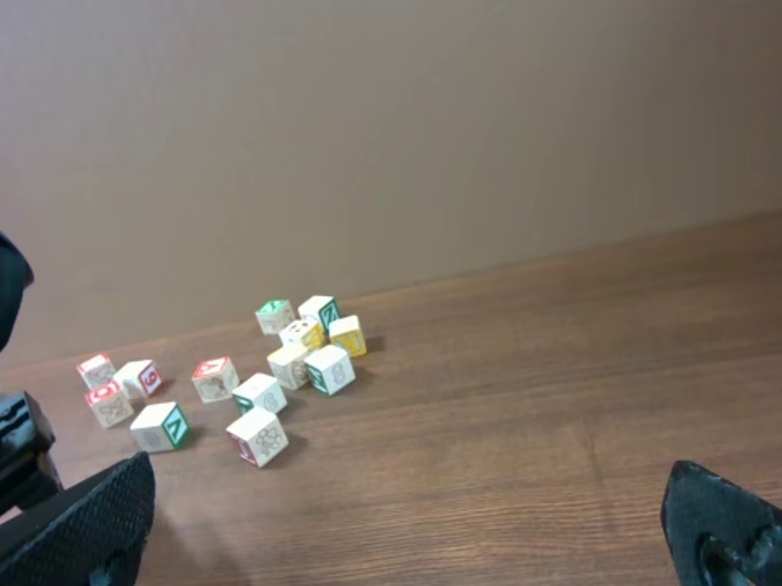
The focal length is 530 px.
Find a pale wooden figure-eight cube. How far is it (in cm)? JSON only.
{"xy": [215, 380], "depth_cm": 49.6}
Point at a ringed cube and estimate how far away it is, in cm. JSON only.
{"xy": [158, 425], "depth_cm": 43.7}
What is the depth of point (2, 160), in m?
0.59
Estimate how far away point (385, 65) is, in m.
0.54
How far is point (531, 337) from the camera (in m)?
0.47
